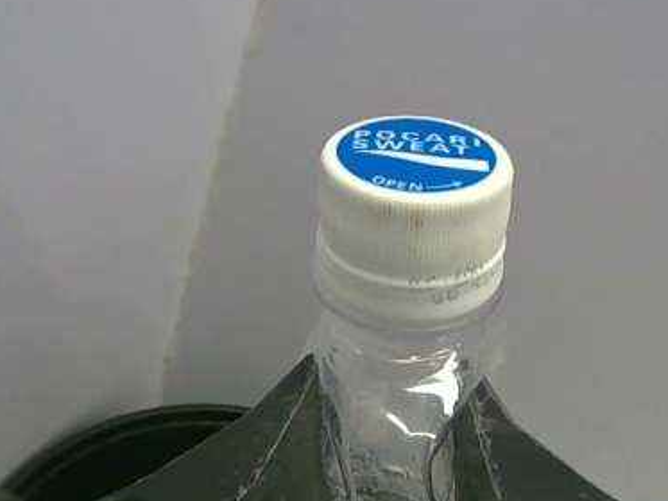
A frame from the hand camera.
Along the camera's viewing axis, the surface at (249, 437) is 10.0 cm out.
From the camera's viewpoint, the farther of the bottle seen at (385, 467) and the surface at (104, 178) is the surface at (104, 178).
Measured from the camera, the surface at (430, 251) is 10.4 cm away.
From the camera's viewpoint, the closer of the surface at (638, 367) and the surface at (407, 306) is the surface at (407, 306).
The camera is separated from the surface at (445, 269) by 10.6 cm.
